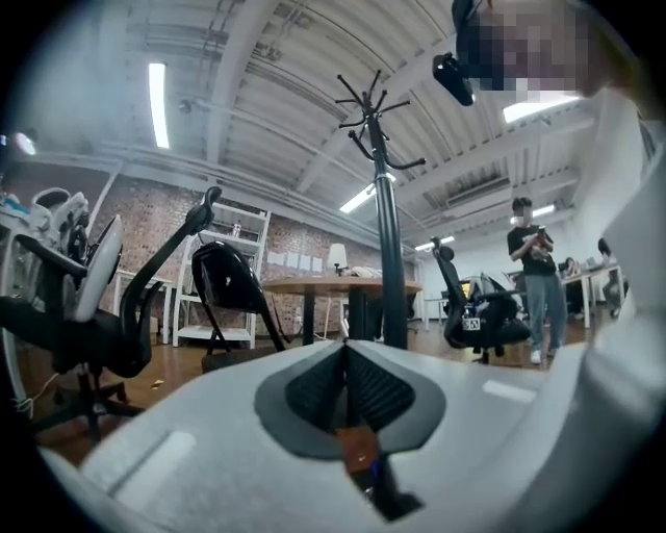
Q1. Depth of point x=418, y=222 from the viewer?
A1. 329 cm.

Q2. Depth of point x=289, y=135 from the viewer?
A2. 161 cm.

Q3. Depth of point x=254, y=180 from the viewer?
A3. 213 cm.

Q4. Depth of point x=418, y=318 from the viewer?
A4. 487 cm.

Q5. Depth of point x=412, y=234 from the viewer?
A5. 412 cm.

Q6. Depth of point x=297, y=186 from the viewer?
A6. 260 cm.

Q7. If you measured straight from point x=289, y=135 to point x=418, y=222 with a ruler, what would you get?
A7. 305 cm.

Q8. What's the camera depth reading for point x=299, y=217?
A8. 302 cm.

